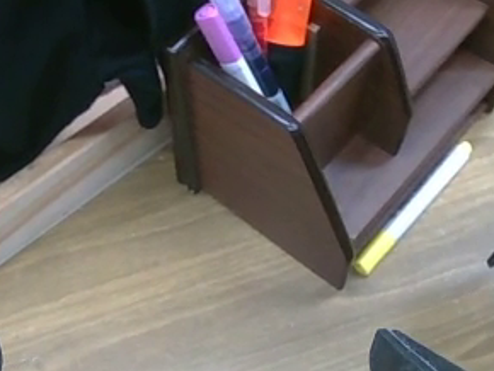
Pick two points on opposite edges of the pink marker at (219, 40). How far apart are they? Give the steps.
Actual span ≈ 4.3 cm
Endpoints: (201, 6), (243, 82)
Span in the image = √((243 - 201)² + (82 - 6)²) = 87 px
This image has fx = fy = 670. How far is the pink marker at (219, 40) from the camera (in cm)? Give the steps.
Distance from the camera = focal length · actual span / span in the image = 670 · 4.3 / 87 = 33.1 cm
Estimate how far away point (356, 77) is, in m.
0.355
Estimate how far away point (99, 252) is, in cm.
45.8
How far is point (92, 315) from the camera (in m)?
0.438
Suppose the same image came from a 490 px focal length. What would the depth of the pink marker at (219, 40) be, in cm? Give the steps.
Distance from the camera = focal length · actual span / span in the image = 490 · 4.3 / 87 = 24.2 cm
